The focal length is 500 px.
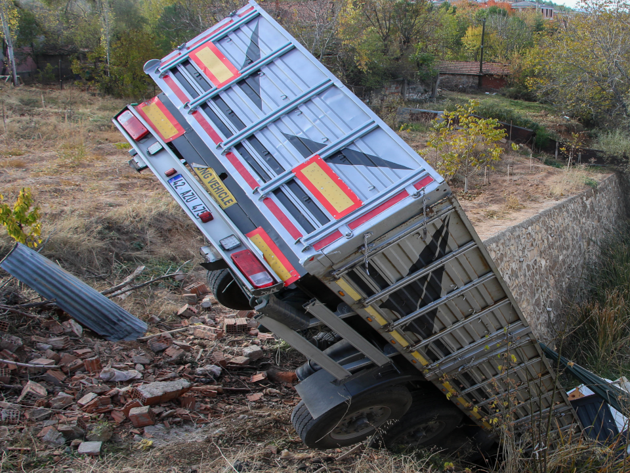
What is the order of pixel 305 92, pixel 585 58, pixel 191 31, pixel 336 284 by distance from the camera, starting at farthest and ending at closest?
1. pixel 191 31
2. pixel 585 58
3. pixel 305 92
4. pixel 336 284

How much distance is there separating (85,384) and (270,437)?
1.88 meters

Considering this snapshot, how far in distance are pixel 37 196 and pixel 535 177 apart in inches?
486

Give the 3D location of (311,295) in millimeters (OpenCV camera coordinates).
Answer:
(-29, 485, 4051)

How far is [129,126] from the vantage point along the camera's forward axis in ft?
14.6

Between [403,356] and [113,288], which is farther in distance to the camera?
[113,288]

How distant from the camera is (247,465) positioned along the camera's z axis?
14.0 feet

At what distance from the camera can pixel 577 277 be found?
35.6ft

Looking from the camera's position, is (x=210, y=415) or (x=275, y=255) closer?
(x=275, y=255)

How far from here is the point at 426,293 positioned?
13.1ft

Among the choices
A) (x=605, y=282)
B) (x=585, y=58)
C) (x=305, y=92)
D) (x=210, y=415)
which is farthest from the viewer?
(x=585, y=58)

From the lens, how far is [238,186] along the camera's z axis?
4.10m

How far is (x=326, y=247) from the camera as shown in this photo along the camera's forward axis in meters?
3.46

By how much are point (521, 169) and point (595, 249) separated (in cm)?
388

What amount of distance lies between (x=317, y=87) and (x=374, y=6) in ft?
84.3

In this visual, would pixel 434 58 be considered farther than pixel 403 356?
Yes

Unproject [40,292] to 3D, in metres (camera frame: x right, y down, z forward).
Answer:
(-3.08, 0.63, 5.59)

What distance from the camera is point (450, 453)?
536cm

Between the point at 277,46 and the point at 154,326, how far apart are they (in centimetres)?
386

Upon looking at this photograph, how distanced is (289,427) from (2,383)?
2736mm

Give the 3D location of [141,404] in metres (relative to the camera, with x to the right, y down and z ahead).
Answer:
(-1.64, 1.59, 4.71)

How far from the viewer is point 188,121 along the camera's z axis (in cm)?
436

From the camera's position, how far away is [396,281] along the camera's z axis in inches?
151
